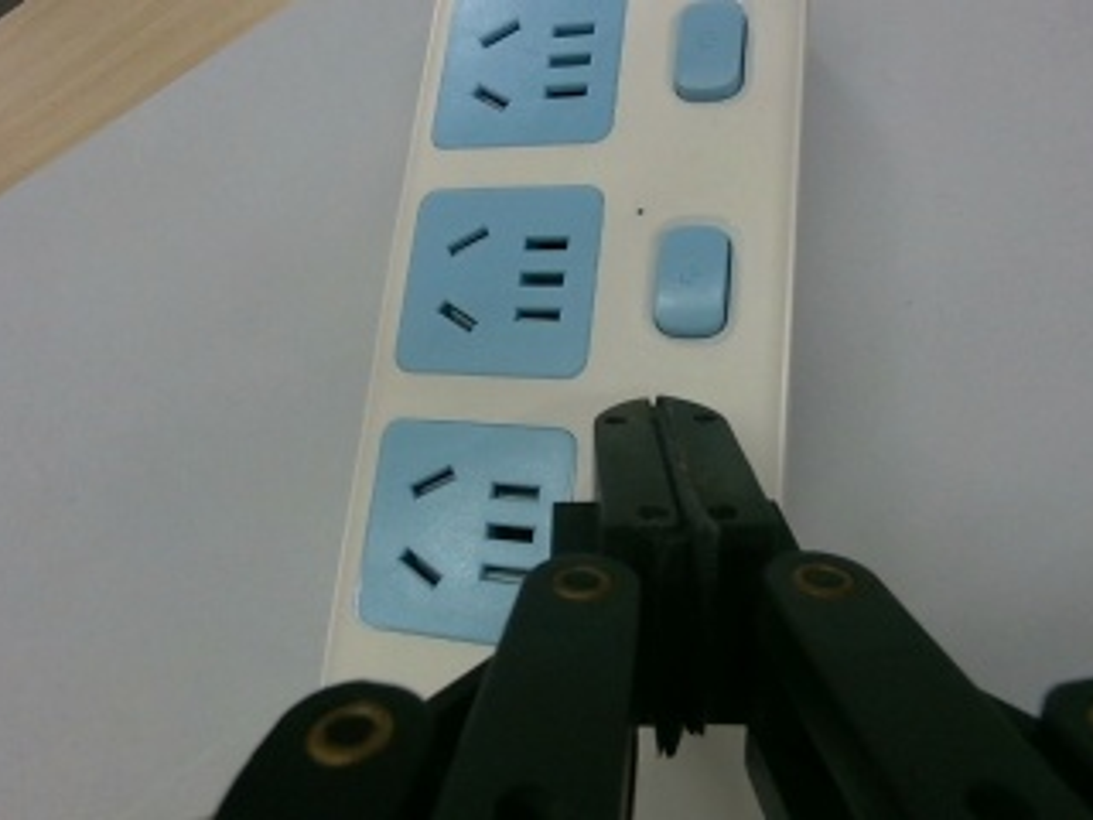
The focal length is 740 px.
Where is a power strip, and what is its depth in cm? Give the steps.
Location: (592, 264)
Edge pixels: (382, 313), (787, 375)
Span in the image = √((787 − 382)² + (375 − 313)²) = 410 px
Physical span ≈ 6.9 cm
Distance from the camera = focal length × physical span ÷ span in the image = 740 × 6.9 ÷ 410 = 12.5 cm
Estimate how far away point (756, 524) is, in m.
0.076
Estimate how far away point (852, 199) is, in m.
0.145
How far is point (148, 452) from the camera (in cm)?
17.1
